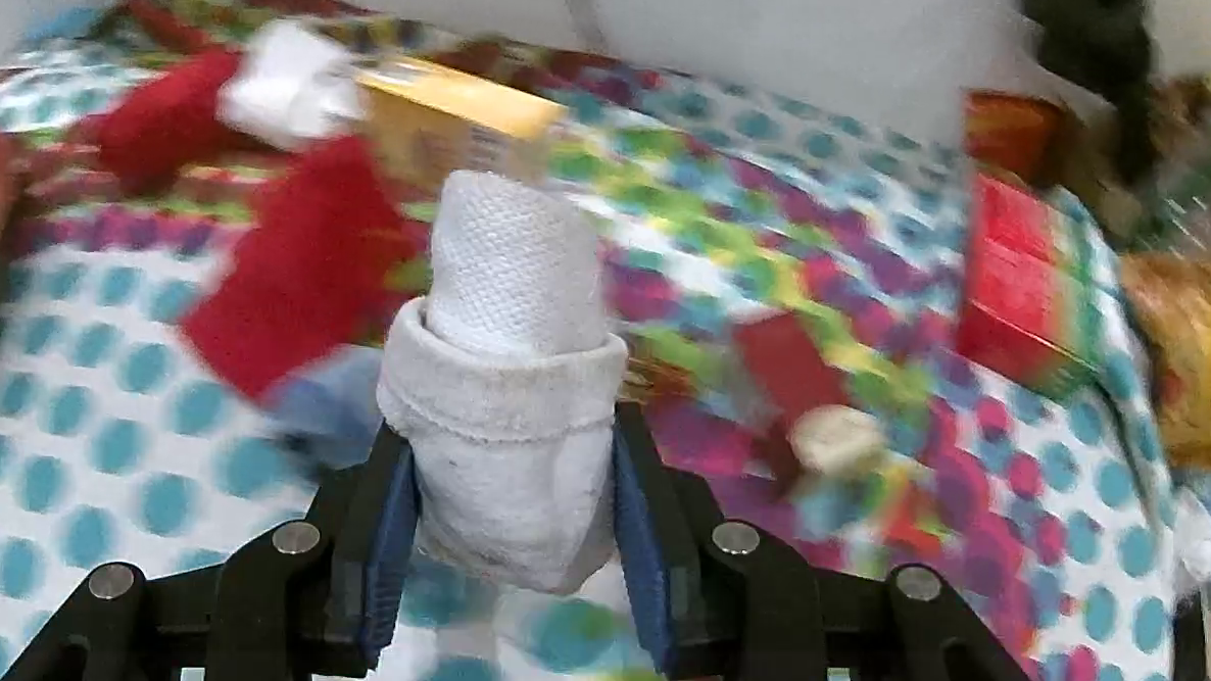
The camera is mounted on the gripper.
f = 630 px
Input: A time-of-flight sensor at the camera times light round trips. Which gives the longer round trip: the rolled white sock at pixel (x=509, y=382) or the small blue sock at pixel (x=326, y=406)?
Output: the small blue sock
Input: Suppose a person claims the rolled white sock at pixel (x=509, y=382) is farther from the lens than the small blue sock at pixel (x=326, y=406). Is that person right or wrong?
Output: wrong
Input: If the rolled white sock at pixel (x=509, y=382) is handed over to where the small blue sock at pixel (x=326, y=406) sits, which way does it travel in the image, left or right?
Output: left
